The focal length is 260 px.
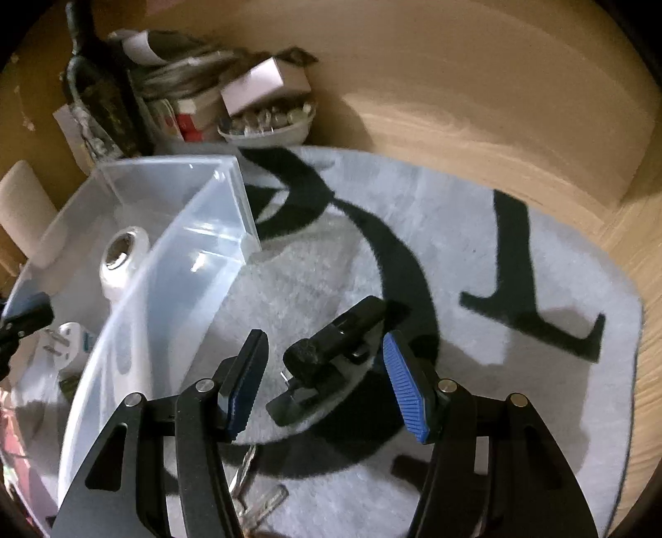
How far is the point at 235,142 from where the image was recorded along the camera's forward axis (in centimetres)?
21.9

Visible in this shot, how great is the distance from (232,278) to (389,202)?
13.8 centimetres

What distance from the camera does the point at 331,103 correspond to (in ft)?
0.835

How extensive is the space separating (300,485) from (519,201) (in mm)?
298

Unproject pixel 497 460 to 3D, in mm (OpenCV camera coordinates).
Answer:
(50, 53, 45)

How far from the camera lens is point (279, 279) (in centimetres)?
16.7

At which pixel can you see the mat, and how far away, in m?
(497, 268), 0.165 m

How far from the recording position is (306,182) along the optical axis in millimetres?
220

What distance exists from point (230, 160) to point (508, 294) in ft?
0.664

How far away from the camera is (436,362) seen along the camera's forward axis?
133mm

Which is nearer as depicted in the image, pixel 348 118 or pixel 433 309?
pixel 433 309

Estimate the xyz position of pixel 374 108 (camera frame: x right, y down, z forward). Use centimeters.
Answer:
(5.7, -18.8, 24.3)

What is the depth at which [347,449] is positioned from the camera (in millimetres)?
109

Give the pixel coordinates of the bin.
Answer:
[166, 290]

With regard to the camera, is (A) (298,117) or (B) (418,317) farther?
(A) (298,117)

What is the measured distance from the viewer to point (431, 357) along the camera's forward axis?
0.442 ft

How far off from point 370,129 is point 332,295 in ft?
0.721

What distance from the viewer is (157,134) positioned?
8.64 inches

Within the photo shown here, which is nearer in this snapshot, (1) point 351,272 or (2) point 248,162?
(1) point 351,272
